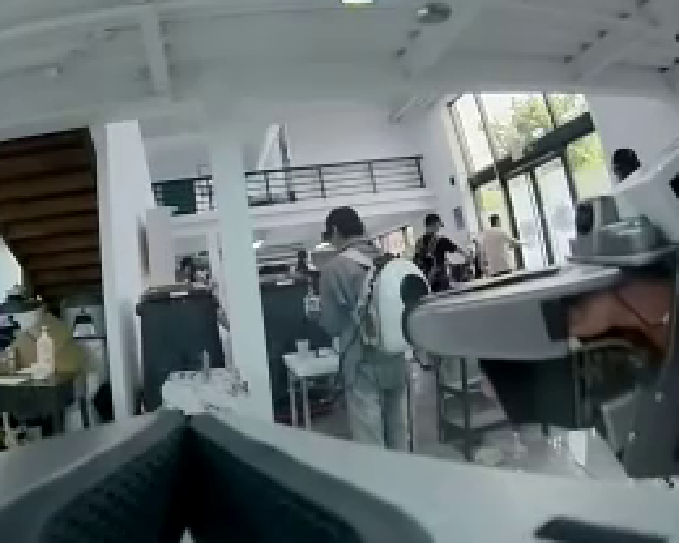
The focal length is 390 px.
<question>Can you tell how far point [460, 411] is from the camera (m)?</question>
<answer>Approximately 3.097m.</answer>
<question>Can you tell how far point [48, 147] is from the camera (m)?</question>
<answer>Approximately 2.644m.</answer>
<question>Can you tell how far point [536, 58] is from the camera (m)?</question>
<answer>Approximately 3.568m.</answer>
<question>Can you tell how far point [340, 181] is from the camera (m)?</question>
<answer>Approximately 6.435m.</answer>
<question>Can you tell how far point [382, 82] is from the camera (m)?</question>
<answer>Approximately 3.031m.</answer>
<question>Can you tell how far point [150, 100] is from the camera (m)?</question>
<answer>Approximately 2.385m.</answer>
